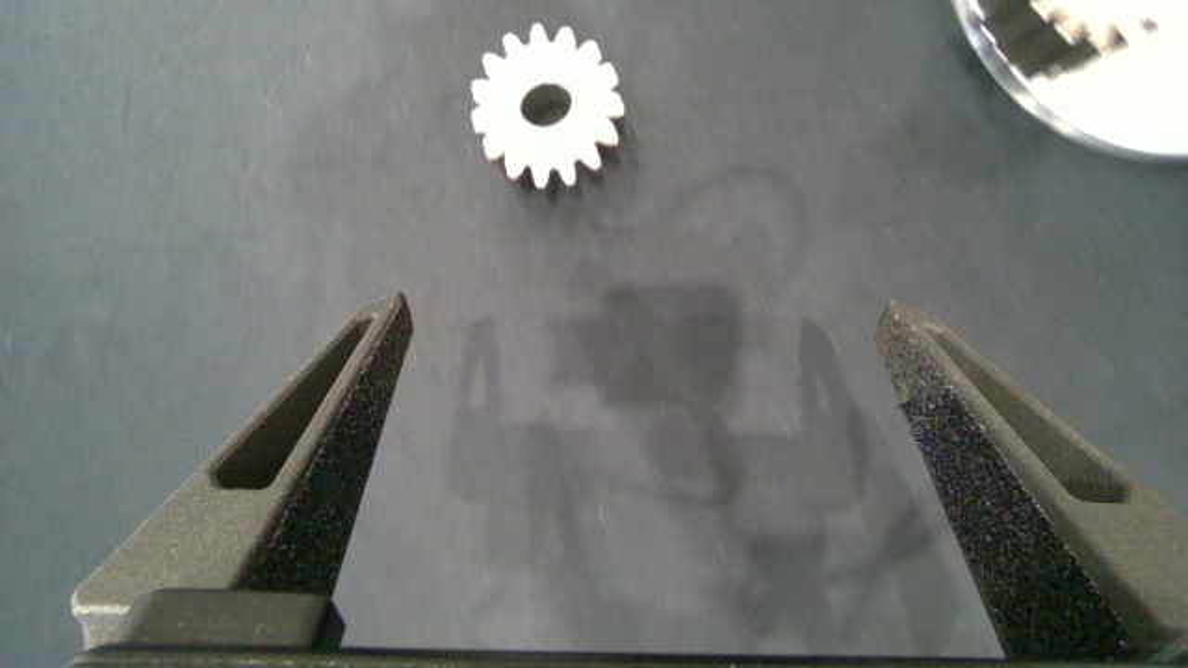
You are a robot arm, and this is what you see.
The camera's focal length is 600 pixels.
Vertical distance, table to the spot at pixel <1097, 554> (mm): 128
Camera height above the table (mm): 198
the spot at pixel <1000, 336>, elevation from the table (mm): 0
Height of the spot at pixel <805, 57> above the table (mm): 0
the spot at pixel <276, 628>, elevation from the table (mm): 142
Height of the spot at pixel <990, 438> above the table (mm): 110
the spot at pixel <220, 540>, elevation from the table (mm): 133
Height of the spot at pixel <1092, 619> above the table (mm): 130
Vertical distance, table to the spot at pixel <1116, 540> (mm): 126
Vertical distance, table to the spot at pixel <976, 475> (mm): 107
